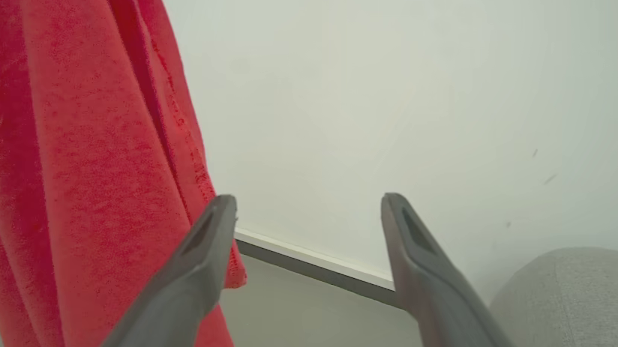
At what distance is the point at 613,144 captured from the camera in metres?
0.451

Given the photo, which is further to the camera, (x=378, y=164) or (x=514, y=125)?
(x=378, y=164)

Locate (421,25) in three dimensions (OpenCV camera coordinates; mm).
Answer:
(153, -201, 498)

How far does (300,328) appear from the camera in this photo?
64.6cm

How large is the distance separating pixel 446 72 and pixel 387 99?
0.092 m

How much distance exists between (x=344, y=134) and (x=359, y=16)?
0.584ft

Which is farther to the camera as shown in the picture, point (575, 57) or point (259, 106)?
point (259, 106)

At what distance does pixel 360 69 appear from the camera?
1.818 ft

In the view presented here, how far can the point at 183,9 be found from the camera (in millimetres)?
638

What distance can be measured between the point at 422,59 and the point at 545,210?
11.27 inches

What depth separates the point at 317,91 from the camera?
0.594 metres

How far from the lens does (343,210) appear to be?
2.158ft

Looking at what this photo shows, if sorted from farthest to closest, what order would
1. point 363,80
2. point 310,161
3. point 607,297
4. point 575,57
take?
point 310,161, point 363,80, point 575,57, point 607,297

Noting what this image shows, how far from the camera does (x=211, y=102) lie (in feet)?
2.253

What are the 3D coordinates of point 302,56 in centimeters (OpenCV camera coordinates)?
(-1.0, -18.4, 58.4)

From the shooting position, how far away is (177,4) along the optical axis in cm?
63.9

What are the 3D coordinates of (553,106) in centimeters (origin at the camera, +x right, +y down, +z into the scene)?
(32.3, -9.0, 46.6)

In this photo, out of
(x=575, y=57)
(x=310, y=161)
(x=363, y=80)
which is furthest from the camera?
(x=310, y=161)

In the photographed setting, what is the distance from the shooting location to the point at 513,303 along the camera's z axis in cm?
40.0

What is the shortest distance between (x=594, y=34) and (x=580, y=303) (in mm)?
320

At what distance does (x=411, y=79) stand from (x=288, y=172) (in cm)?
27.2

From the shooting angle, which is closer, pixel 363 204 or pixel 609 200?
pixel 609 200

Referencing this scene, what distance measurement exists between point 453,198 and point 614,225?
8.79 inches
